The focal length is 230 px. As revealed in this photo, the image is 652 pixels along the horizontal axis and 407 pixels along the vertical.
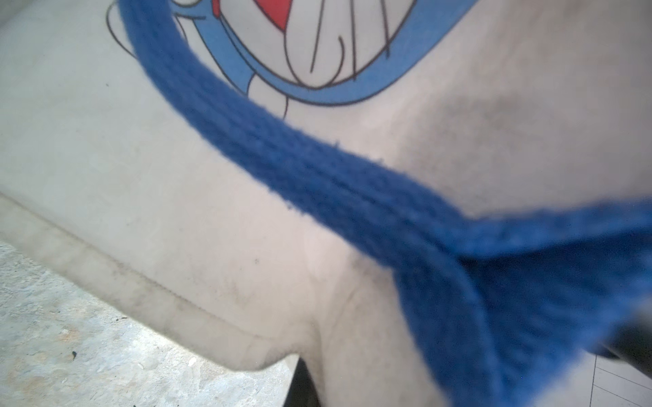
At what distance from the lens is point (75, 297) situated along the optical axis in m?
0.201

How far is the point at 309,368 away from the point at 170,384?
0.261 meters

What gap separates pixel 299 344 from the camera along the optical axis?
137 millimetres

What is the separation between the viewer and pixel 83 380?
207 mm

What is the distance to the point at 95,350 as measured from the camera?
0.691 ft

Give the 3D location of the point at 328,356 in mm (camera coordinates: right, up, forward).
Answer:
(4, -67, 110)

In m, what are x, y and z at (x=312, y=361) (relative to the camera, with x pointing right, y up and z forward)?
(-0.003, -0.049, 0.078)

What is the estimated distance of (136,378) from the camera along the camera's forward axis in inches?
8.93

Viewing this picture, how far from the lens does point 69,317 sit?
0.657 ft

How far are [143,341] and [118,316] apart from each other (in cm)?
3.4

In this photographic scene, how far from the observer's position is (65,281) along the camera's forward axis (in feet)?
0.645

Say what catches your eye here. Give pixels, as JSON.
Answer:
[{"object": "blue strap", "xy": [317, 169]}]

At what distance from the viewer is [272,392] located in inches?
11.70

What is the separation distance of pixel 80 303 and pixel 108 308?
0.021 metres
